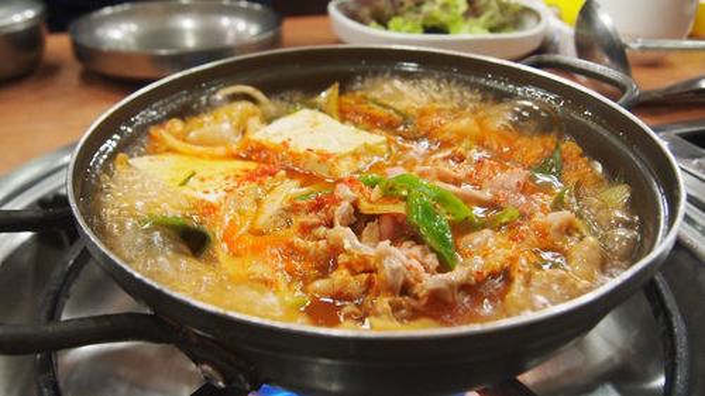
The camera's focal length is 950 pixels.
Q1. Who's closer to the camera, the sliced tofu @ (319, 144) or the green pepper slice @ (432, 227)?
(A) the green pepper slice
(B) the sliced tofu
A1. A

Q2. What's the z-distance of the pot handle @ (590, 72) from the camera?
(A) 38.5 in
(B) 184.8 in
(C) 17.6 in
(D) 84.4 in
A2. C

